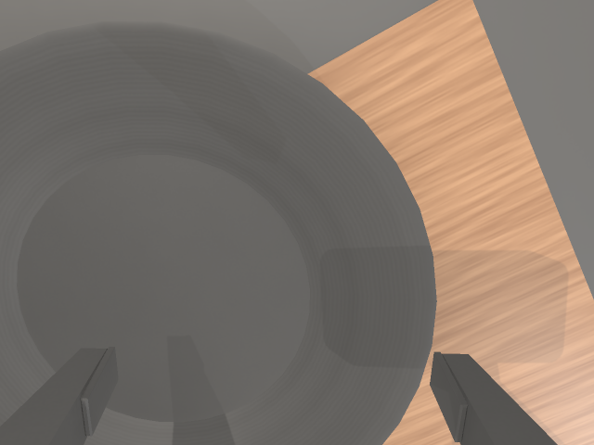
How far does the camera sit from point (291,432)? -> Around 7.6in
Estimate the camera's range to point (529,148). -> Around 6.9in
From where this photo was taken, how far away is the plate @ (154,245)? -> Around 6.9in
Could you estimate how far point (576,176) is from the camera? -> Around 7.0in
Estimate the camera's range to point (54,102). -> Around 6.0in
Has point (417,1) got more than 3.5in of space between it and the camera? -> Yes
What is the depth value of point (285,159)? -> Around 6.4in
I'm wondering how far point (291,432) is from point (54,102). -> Around 5.5in
